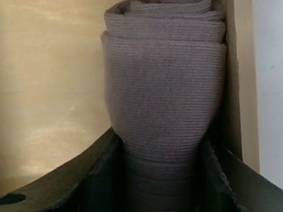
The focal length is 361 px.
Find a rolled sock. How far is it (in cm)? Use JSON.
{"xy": [165, 70], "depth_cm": 11.2}
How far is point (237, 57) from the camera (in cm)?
11.1
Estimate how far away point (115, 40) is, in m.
0.12
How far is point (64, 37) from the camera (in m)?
0.15
